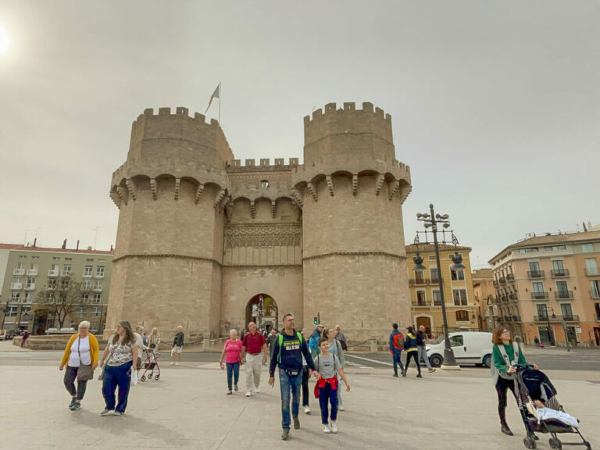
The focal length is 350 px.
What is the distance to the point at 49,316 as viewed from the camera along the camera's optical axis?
47285 mm

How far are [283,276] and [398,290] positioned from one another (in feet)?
26.7

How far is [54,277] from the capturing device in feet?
161

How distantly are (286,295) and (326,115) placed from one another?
13.3m

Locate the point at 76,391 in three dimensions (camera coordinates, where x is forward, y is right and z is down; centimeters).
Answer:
(585, -377, 281)

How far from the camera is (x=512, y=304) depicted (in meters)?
40.2

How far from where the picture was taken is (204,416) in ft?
17.5

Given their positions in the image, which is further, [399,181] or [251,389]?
[399,181]

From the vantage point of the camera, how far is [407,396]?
751 centimetres

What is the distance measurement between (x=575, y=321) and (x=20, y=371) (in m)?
43.2

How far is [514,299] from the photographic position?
39409mm

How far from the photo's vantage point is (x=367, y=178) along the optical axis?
2432cm

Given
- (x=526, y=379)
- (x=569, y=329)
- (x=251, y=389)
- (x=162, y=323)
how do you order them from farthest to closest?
(x=569, y=329), (x=162, y=323), (x=251, y=389), (x=526, y=379)

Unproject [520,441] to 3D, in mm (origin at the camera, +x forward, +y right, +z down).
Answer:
(4506, 2731, 2679)

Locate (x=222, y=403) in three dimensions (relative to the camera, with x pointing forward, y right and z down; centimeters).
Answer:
(639, -142, 324)

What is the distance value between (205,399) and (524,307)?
40.2 metres

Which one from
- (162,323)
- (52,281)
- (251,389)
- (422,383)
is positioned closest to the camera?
(251,389)

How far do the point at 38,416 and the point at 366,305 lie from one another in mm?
18747

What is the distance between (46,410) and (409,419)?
5.75m

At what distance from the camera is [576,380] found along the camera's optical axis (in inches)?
418

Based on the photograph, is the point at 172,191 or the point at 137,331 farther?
the point at 172,191

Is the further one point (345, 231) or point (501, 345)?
point (345, 231)

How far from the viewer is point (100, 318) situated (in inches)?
1942
